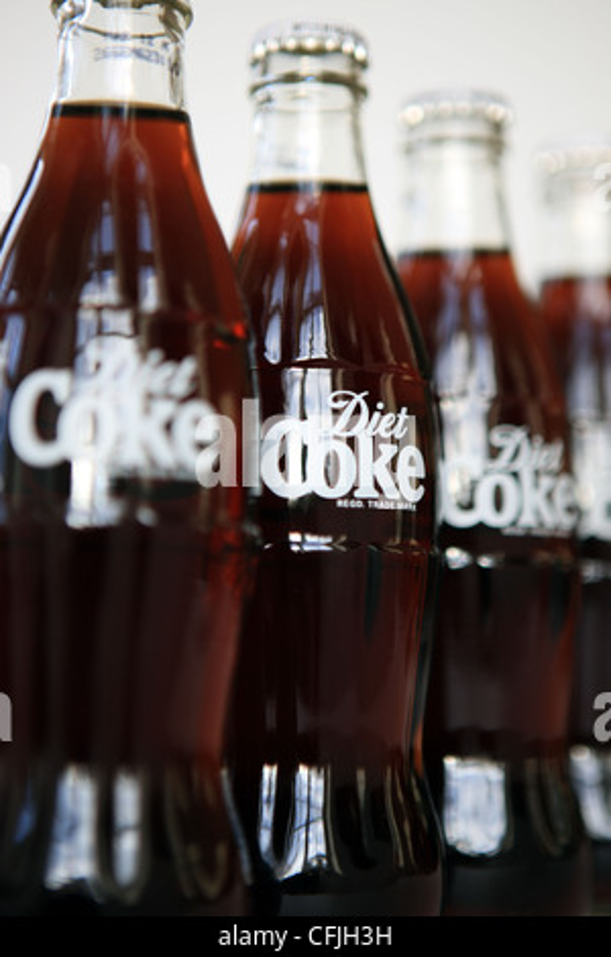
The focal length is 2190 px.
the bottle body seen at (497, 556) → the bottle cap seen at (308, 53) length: 6.1 in
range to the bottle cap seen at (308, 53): 23.3 in
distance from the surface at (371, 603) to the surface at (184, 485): 3.0 in
